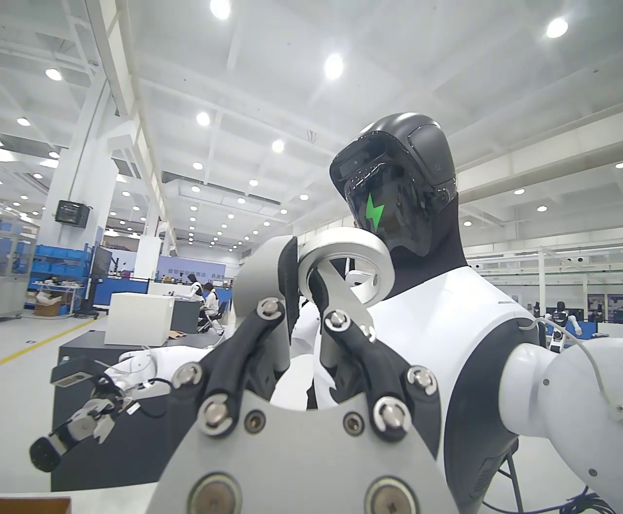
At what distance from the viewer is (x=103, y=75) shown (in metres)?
4.229

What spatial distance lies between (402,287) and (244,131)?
6426 millimetres

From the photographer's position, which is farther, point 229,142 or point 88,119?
point 229,142

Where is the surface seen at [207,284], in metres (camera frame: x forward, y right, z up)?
(6.330, -2.635, -0.658)

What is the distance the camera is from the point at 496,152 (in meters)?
5.513

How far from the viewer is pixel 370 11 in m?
3.251

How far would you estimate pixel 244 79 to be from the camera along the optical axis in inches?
174.07

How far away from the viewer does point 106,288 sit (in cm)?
616.0

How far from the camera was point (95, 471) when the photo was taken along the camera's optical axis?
0.705 meters

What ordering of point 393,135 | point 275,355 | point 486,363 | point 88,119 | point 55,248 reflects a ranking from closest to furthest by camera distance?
point 275,355, point 486,363, point 393,135, point 88,119, point 55,248

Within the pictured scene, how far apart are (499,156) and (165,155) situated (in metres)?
9.136

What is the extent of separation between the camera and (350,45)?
12.200 ft

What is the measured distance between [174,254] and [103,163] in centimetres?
344.6

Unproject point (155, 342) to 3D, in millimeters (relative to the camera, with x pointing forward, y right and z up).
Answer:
(1158, -755, -420)

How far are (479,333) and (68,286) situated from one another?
25.532ft

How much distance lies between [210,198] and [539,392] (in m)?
8.899

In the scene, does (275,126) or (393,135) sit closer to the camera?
(393,135)

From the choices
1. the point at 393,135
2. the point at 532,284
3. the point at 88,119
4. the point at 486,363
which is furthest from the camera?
the point at 532,284

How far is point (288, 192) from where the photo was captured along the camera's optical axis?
7.802 m

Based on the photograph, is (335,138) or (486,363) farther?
(335,138)

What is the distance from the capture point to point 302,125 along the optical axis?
526.4 cm

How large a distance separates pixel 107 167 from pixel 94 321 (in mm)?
3724

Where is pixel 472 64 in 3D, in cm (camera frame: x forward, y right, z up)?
(374.7, 296.1, 343.8)
